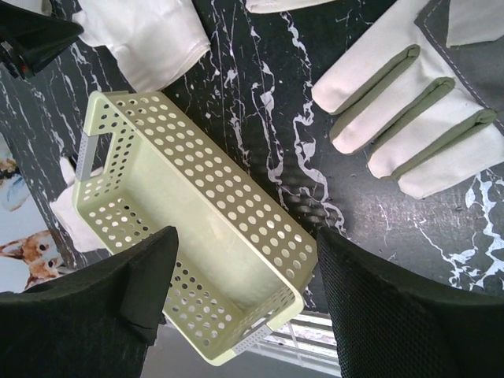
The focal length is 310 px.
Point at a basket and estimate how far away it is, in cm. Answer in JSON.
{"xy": [247, 259], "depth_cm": 39.9}
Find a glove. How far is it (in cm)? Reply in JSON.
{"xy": [394, 90], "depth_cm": 22.5}
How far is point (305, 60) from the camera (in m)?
0.27
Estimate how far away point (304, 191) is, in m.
0.32
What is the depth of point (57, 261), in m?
0.80
